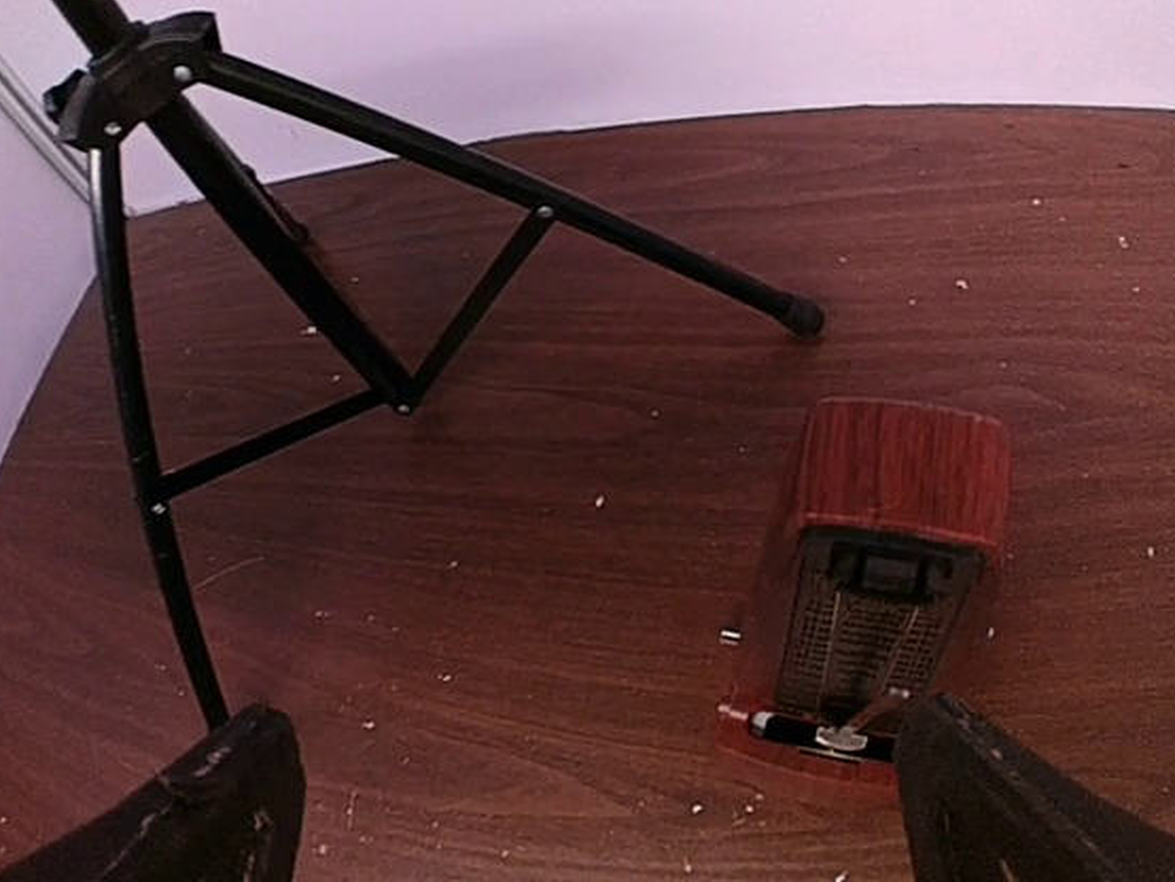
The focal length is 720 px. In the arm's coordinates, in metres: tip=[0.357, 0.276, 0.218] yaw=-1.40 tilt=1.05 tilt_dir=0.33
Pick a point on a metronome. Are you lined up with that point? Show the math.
Metronome: at (868, 611)
Spot straight below the gripper: (737, 787)
Error right in the picture ≈ 0.043 m
Error up in the picture ≈ 0.026 m
Picture right, in the arm's axes = (cos(yaw), sin(yaw)) = (cos(-1.40), sin(-1.40)) = (0.170, -0.985)
Picture up, in the arm's axes = (-sin(yaw), cos(yaw)) = (0.985, 0.170)
Move = error right × picture right + error up × picture up = 0.043 × (0.170, -0.985) + 0.026 × (0.985, 0.170) = (0.033, -0.038) m
New position = tip + move = (0.357, 0.276) + (0.033, -0.038) = (0.390, 0.238) m
Length of the move = √(0.033² + (-0.038)²) = 0.050 m
Lined up (within 0.02 m)? 0.050 ≥ 0.02, so no
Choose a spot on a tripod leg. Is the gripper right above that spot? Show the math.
Tripod leg: at (228, 75)
Spot straight below the gripper: (737, 787)
Error right in the picture ≈ -0.122 m
Error up in the picture ≈ 0.199 m
Picture right, in the arm's axes = (cos(yaw), sin(yaw)) = (cos(-1.40), sin(-1.40)) = (0.170, -0.985)
Picture up, in the arm's axes = (-sin(yaw), cos(yaw)) = (0.985, 0.170)
Move = error right × picture right + error up × picture up = -0.122 × (0.170, -0.985) + 0.199 × (0.985, 0.170) = (0.175, 0.154) m
New position = tip + move = (0.357, 0.276) + (0.175, 0.154) = (0.532, 0.430) m
Length of the move = √(0.175² + 0.154²) = 0.233 m
Lined up (within 0.02 m)? 0.233 ≥ 0.02, so no
